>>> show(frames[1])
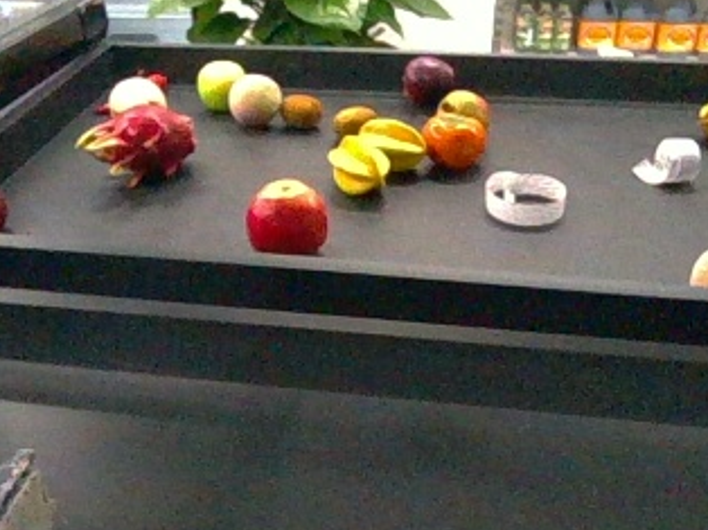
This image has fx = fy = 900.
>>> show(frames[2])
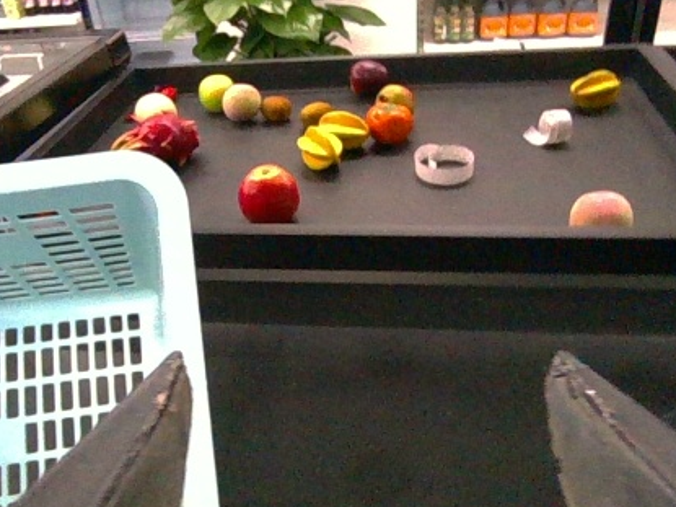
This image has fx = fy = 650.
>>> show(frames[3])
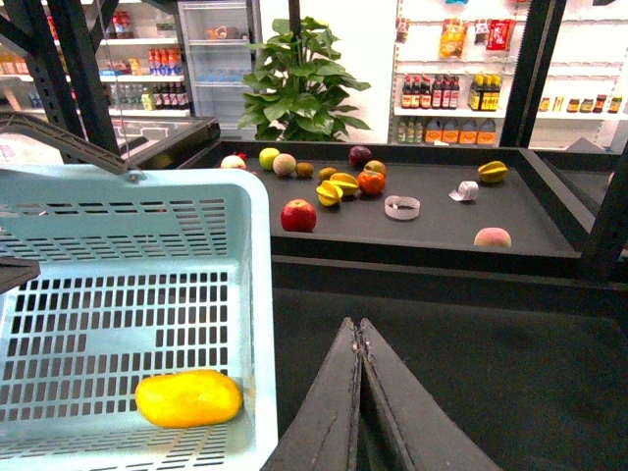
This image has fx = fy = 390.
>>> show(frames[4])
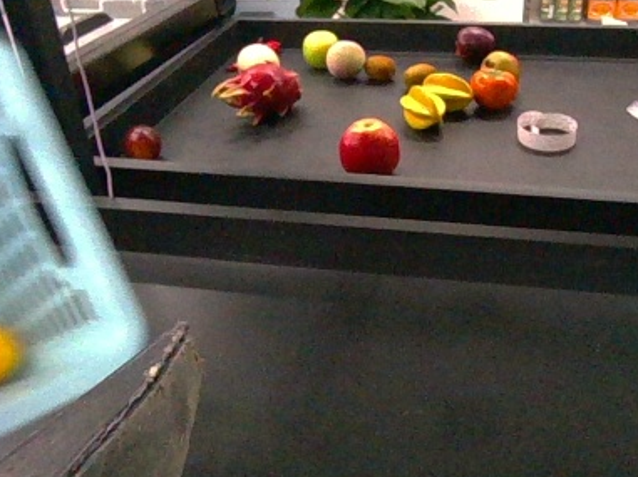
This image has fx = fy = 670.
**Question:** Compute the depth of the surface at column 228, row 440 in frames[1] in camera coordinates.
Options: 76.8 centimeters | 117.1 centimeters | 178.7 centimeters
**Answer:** 76.8 centimeters

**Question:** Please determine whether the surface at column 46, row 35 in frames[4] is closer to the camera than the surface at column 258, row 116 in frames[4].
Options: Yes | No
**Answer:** Yes

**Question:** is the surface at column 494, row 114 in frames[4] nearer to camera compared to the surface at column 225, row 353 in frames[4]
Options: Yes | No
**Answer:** No

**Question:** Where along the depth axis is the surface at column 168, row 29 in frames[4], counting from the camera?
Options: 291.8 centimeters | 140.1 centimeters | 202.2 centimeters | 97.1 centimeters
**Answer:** 140.1 centimeters

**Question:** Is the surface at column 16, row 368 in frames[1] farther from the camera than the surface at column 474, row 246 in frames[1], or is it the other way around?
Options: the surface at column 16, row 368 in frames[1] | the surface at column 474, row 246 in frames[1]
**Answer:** the surface at column 474, row 246 in frames[1]

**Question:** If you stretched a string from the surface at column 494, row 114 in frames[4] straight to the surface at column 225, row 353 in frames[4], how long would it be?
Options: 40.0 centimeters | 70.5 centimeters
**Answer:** 70.5 centimeters

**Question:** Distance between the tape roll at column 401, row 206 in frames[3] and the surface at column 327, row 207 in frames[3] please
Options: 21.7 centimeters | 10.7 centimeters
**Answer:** 21.7 centimeters

